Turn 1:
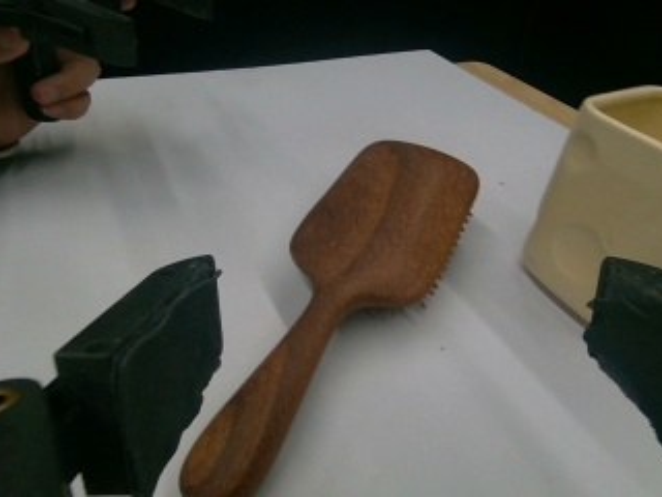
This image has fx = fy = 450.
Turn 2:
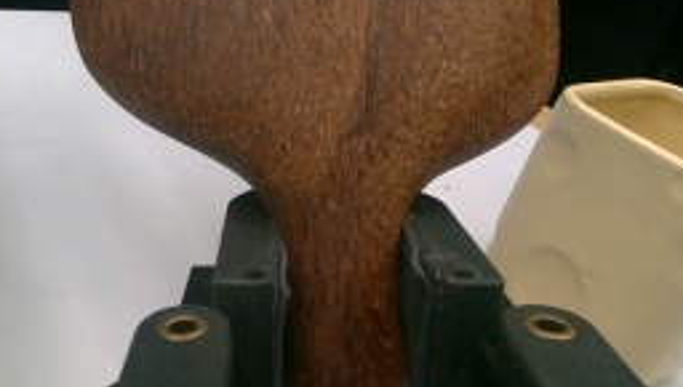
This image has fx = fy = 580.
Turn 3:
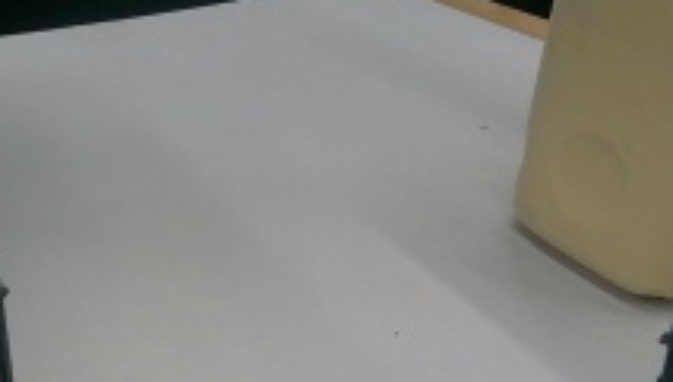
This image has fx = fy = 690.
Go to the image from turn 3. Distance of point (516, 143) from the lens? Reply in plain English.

Approximately 379 millimeters.

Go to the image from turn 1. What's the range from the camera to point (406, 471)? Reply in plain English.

Approximately 184 millimeters.

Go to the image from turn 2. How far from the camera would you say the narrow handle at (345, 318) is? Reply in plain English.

I'd say 77 millimeters.

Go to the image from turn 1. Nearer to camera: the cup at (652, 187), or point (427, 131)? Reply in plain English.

The cup at (652, 187) is closest.

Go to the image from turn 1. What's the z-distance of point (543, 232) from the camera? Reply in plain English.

Somewhere near 250 millimeters.

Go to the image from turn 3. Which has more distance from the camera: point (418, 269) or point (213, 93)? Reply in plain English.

Farther: point (213, 93)

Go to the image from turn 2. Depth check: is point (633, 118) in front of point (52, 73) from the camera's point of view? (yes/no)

yes

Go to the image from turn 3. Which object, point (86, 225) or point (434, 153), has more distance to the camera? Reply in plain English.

Point (434, 153) is farther.

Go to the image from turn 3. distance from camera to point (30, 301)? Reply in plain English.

246 millimeters, roughly.

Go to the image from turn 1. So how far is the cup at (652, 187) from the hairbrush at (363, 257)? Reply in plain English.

About 134 millimeters apart.

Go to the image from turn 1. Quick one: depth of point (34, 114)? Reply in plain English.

About 320 millimeters.

